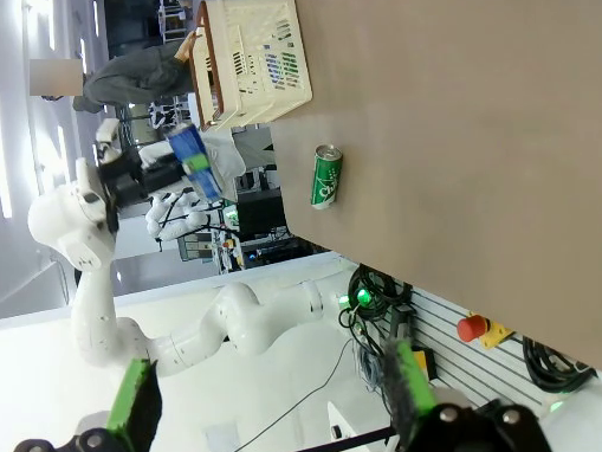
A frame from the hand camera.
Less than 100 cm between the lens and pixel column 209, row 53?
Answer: Yes
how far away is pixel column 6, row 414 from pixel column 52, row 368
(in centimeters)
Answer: About 40.8 cm
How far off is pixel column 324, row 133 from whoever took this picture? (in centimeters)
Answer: About 89.2 cm
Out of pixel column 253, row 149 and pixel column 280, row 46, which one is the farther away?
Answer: Pixel column 253, row 149
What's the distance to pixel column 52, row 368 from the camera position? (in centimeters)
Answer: About 161.8 cm
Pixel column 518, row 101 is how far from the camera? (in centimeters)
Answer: About 38.6 cm
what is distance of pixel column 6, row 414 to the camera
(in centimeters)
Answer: About 157.4 cm
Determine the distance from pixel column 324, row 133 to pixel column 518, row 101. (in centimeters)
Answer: About 53.8 cm
